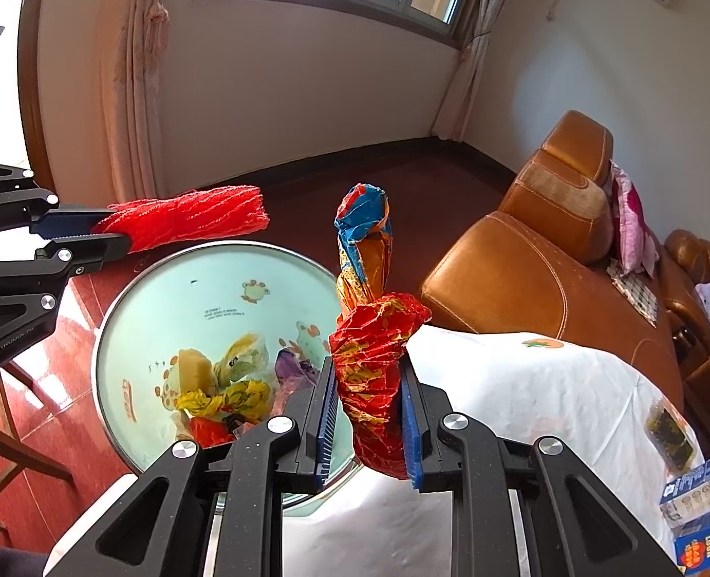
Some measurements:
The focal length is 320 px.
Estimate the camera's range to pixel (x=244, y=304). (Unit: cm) I'd estimate 31.7 cm.
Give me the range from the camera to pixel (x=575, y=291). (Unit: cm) Pixel (x=575, y=291) sits about 75.0 cm away.
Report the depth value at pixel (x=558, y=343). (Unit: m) Roughly 0.286 m.
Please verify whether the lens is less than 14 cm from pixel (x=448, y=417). Yep.
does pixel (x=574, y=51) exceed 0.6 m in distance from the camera Yep.
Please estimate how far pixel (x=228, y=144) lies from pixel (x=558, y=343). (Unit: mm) The distance is about 1236 mm.
